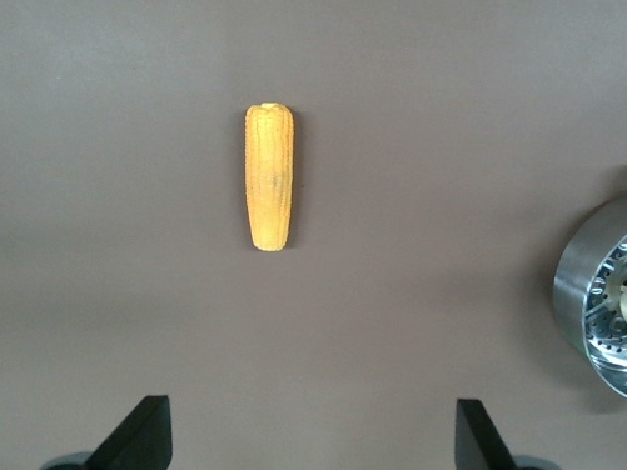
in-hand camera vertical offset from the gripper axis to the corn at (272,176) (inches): 3.1 up
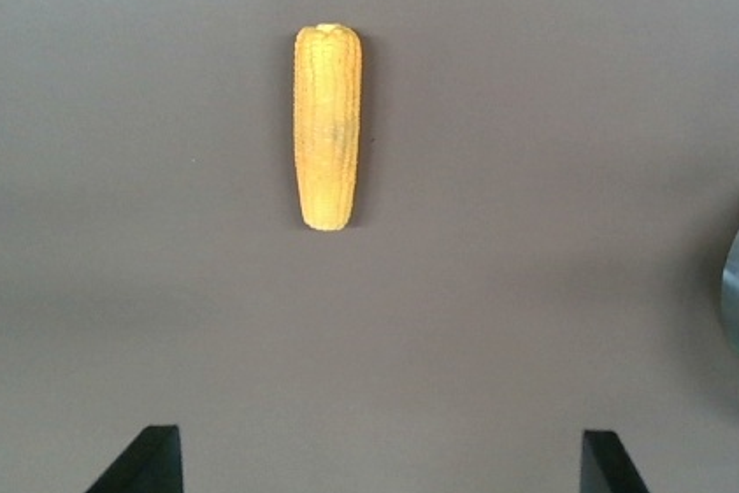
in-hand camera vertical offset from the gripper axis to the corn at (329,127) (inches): 2.9 up
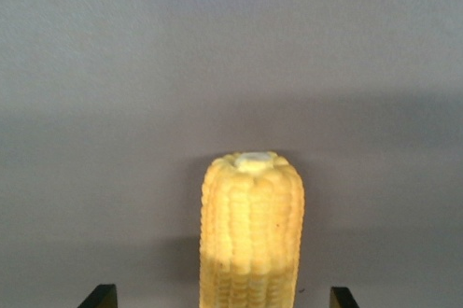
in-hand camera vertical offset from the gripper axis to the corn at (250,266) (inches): 0.5 up
